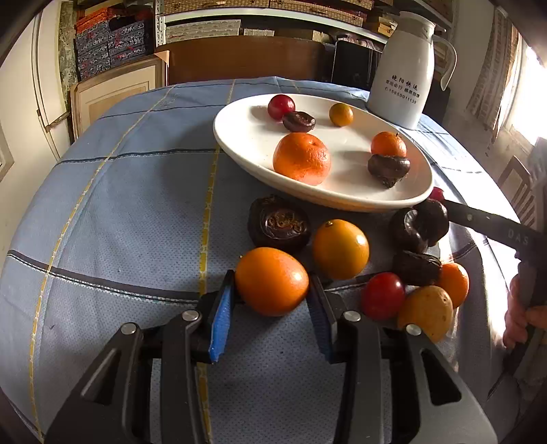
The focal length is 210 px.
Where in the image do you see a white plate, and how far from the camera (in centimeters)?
(246, 137), 22.6 centimeters

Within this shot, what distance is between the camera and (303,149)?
0.478ft

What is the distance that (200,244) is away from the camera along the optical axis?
144 mm

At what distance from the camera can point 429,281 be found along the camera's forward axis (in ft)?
0.351

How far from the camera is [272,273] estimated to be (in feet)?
0.326

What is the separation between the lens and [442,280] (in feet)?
0.361

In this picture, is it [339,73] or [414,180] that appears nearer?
[414,180]

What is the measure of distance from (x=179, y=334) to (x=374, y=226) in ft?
0.546

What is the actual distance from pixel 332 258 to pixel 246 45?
1.150m

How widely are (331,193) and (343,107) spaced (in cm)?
20.5

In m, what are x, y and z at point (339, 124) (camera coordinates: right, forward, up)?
(0.102, 0.273, 0.148)

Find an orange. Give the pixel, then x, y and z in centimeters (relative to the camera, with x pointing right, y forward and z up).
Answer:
(272,282), at (0.1, 9.7, -2.7)

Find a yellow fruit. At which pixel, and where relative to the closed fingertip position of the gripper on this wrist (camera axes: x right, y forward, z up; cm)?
(340, 249), offset (4.0, -1.6, 2.1)

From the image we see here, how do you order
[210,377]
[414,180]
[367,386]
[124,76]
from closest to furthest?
[367,386]
[210,377]
[414,180]
[124,76]

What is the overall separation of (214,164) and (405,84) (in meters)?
0.428

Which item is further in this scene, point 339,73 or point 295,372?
point 339,73

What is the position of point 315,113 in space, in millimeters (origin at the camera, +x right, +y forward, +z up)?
(70, 291, 174)

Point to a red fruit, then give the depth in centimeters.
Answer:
[383,295], 10.6 centimeters

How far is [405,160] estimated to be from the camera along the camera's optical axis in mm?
173

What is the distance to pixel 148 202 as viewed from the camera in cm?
16.5

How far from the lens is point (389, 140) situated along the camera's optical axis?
0.648ft

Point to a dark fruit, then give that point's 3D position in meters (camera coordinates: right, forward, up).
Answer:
[279, 224], at (0.005, 0.134, 0.001)

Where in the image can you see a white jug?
(405,68)
